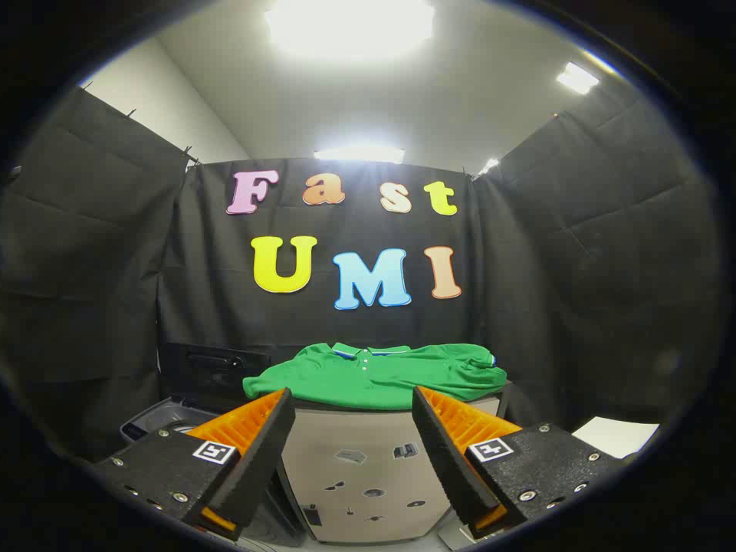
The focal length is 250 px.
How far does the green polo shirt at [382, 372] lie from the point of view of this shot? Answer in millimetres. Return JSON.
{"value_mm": 398}

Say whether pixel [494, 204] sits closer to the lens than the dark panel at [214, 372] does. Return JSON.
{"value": false}

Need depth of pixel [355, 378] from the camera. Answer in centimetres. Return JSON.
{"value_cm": 37.0}

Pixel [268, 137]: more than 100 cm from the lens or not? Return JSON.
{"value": true}

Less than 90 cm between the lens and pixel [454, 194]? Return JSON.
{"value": false}

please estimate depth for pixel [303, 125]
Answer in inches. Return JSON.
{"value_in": 90.3}

